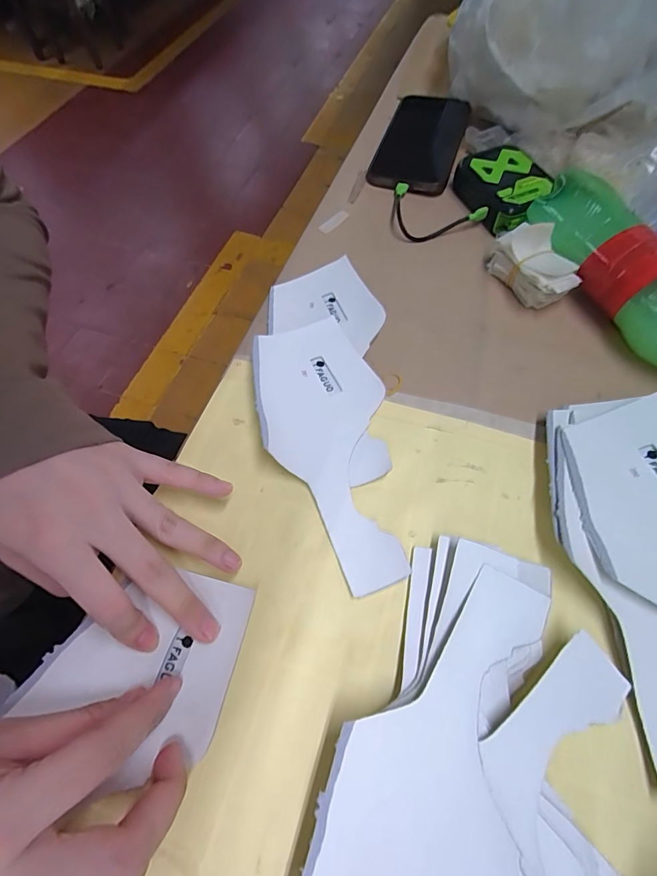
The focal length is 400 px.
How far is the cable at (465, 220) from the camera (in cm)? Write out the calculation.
Endpoints: (393, 189), (486, 216)
Real span: about 9.0 cm
Span in the image = sqrt((486 - 393)^2 + (216 - 189)^2) = 97 px
Distance from the camera = focal length * real span / span in the image = 400 * 9.0 / 97 = 37.1 cm
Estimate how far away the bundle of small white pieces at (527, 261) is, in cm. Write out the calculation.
Endpoints: (510, 231), (553, 303)
Real span: about 6.7 cm
Span in the image = sqrt((553 - 510)^2 + (303 - 231)^2) = 84 px
Distance from the camera = focal length * real span / span in the image = 400 * 6.7 / 84 = 31.9 cm
